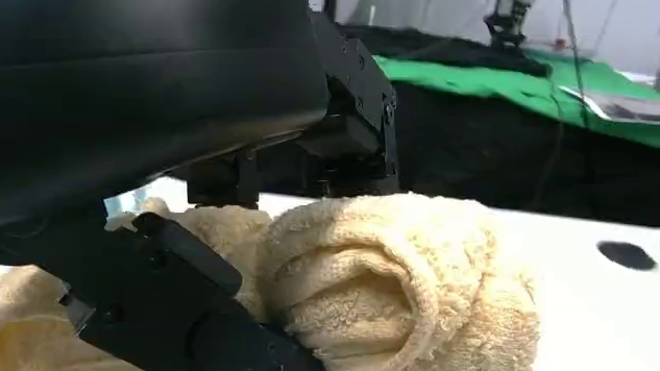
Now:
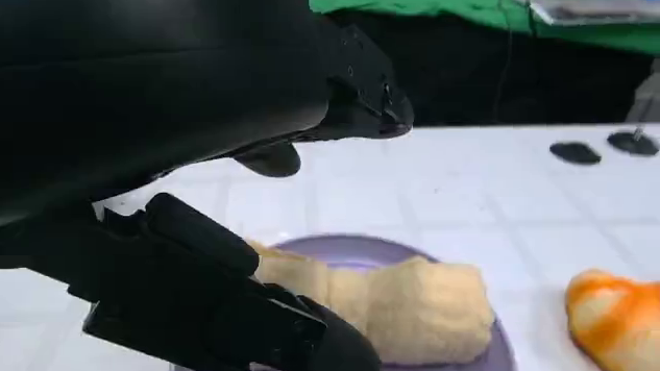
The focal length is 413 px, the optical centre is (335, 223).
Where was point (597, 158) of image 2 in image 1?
[654, 264]
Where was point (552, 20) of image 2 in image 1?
[604, 116]
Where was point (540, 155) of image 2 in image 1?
[588, 252]
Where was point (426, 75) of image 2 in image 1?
[470, 154]
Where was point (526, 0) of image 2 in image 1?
[580, 95]
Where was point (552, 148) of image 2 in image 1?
[599, 246]
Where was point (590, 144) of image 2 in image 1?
[642, 247]
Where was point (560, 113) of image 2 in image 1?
[607, 210]
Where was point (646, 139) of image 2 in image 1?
out of view
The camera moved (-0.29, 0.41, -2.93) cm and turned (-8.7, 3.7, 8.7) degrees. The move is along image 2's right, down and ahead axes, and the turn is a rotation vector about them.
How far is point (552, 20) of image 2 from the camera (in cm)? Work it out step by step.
Same point in image 1: (604, 116)
Lens distortion: small
Without the rotation = (604, 116) rotated by (8.7, -3.7, -8.7) degrees = (558, 12)
Parallax in y = 12 - 20 = -8 px, too small to triangulate
Depth by eye ≈ 67.1 cm
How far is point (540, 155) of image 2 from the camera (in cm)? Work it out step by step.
Same point in image 1: (588, 252)
Lens distortion: small
Without the rotation = (588, 252) rotated by (8.7, -3.7, -8.7) degrees = (551, 154)
Parallax in x = 551 - 540 = 11 px
Pixels from centre = 551 - 335 = 216 px
Depth = (focal length · move right - pixels from centre · move ahead) / parallax = (413 · (-0.29) - 216 · (-2.93)) / 11 = (-119.77 - (-632.88)) / 11 = 513.11 / 11 = 46.6 cm
